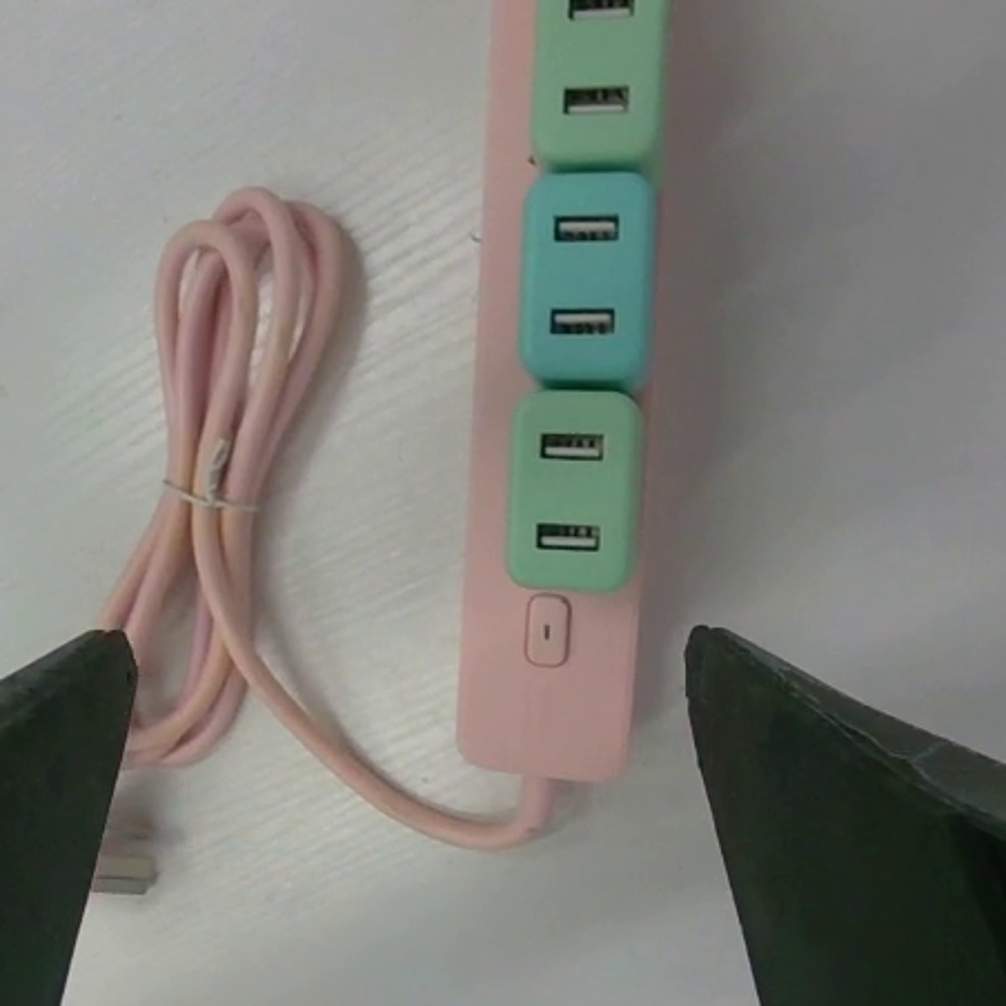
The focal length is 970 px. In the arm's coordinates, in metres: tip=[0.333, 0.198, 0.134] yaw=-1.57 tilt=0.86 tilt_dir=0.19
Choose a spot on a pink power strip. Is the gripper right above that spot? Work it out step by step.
Pink power strip: pixel (546, 657)
Where the gripper would land: (488, 585)
Gap right in the picture ≈ 0.015 m
Gap up in the picture ≈ -0.017 m
Picture right, in the arm's axes = (cos(yaw), sin(yaw)) = (cos(-1.57), sin(-1.57)) = (0.001, -1.000)
Picture up, in the arm's axes = (-sin(yaw), cos(yaw)) = (1.000, 0.001)
Move = gap right × picture right + gap up × picture up = 0.015 × (0.001, -1.000) + (-0.017) × (1.000, 0.001) = (-0.017, -0.015) m
New position = tip + move = (0.333, 0.198) + (-0.017, -0.015) = (0.316, 0.183) m
Distance to move = √((-0.017)² + (-0.015)²) = 0.023 m
Lined up (within 0.02 m)? 0.023 ≥ 0.02, so no
